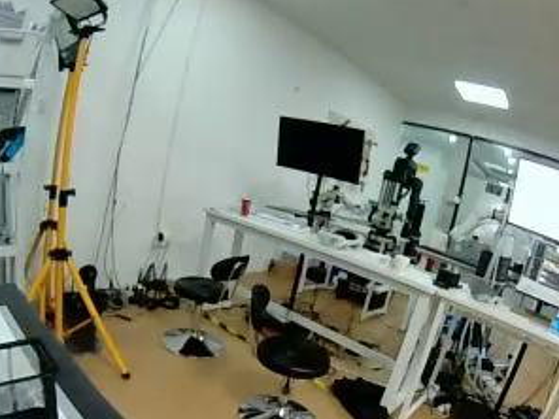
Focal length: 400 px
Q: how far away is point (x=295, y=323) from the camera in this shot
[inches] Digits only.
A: 102.6
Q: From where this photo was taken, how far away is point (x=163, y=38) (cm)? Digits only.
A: 267.9
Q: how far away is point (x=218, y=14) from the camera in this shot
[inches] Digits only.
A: 118.4
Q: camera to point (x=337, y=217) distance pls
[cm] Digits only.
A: 342.7
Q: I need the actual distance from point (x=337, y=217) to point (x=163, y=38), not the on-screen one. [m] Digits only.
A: 2.039
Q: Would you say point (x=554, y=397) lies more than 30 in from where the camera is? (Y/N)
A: Y.
